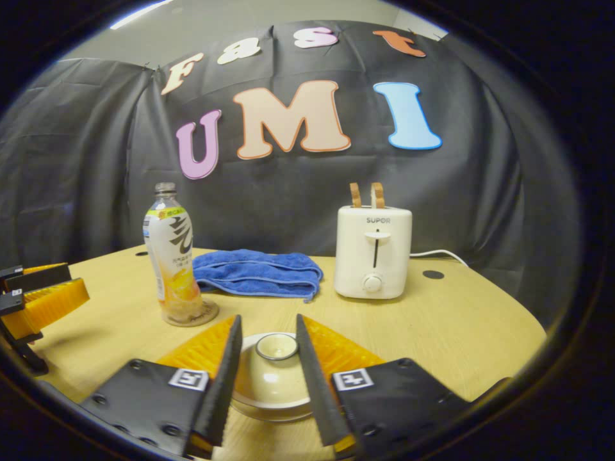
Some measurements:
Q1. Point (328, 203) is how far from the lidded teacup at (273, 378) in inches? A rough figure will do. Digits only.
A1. 23

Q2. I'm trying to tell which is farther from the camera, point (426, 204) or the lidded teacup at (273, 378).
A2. point (426, 204)

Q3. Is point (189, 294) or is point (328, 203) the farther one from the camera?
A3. point (328, 203)

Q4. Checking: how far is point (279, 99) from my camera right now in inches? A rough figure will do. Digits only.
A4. 23

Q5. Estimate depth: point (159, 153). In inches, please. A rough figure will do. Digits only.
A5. 27

